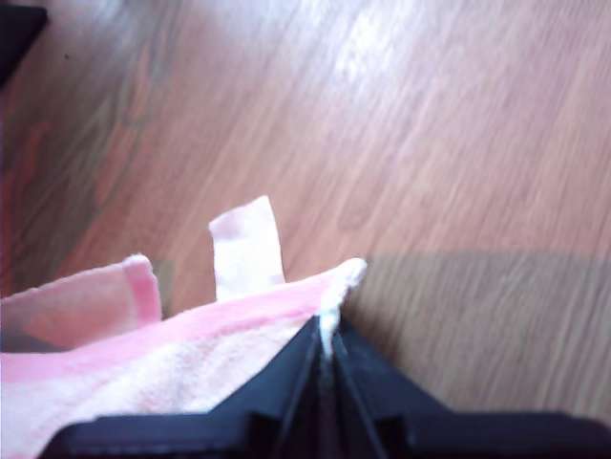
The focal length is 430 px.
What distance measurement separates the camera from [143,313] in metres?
0.177

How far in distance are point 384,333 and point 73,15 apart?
1.220 ft

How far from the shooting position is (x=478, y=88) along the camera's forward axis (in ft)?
0.493

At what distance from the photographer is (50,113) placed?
0.971ft

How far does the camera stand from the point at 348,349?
0.106 metres

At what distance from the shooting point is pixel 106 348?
0.574ft

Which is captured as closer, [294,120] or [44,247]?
[294,120]

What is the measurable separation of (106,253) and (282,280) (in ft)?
0.335

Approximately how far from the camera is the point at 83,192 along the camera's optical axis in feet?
0.778

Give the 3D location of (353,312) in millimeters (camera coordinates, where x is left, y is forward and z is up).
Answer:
(-13, 138, -25)

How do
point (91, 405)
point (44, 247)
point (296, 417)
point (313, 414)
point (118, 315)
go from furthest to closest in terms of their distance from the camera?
point (44, 247) → point (118, 315) → point (91, 405) → point (313, 414) → point (296, 417)

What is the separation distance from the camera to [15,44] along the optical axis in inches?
14.34

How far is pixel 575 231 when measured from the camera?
119mm

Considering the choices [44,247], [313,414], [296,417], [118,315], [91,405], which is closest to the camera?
[296,417]

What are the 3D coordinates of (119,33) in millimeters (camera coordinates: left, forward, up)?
(131, 295, 136)

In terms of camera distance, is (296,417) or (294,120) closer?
(296,417)

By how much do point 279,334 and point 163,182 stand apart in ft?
0.349

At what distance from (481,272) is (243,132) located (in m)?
0.122

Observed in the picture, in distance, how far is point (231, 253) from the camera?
0.563 ft

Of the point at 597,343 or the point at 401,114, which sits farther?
the point at 401,114

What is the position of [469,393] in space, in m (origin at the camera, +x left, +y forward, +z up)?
(-0.042, 0.115, -0.042)

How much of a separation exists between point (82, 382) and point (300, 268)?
9.7cm

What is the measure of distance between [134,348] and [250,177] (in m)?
0.082
